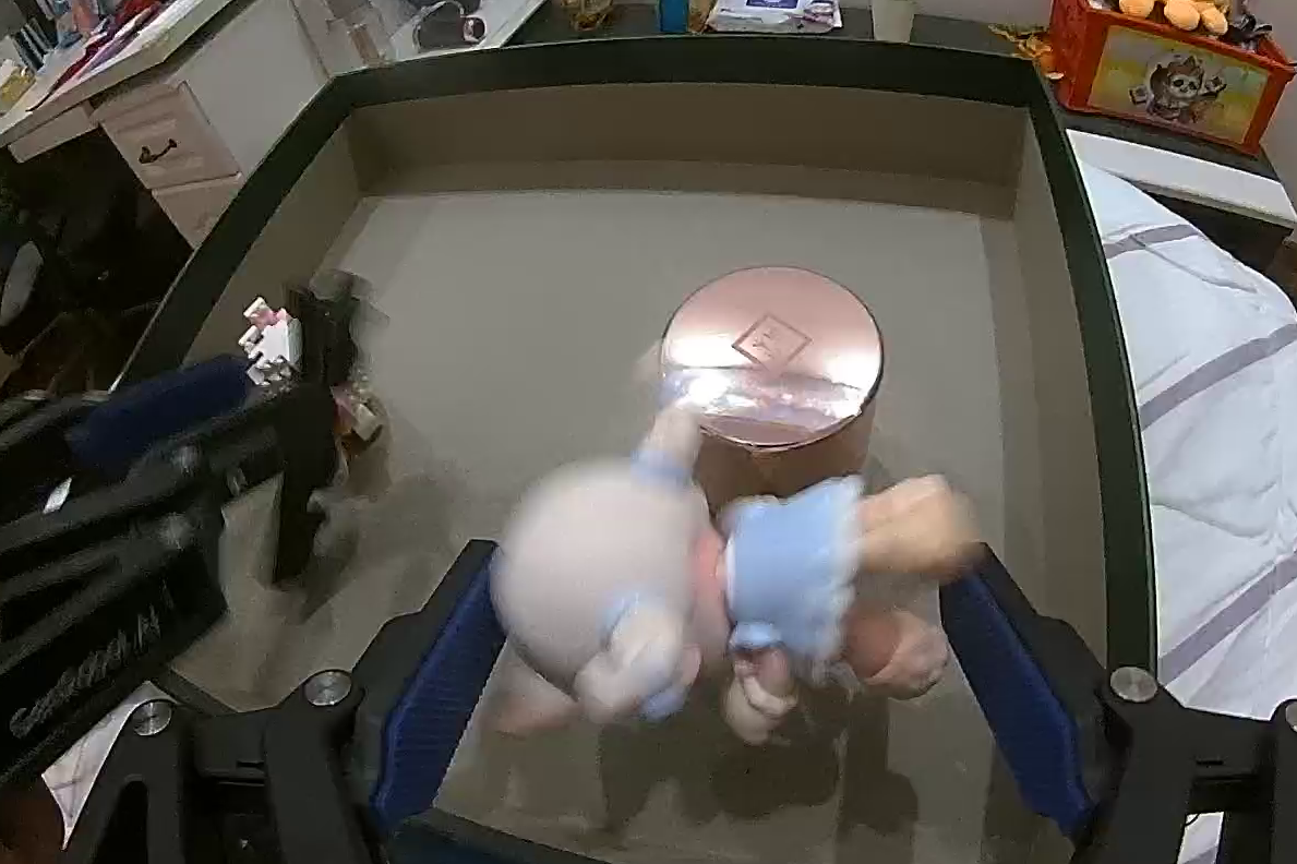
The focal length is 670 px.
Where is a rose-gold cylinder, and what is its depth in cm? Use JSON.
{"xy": [775, 351], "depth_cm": 13.8}
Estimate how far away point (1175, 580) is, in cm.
14.9
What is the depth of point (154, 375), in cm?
16.7
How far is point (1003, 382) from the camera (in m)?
0.189
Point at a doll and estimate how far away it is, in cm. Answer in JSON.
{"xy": [623, 597], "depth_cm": 8.7}
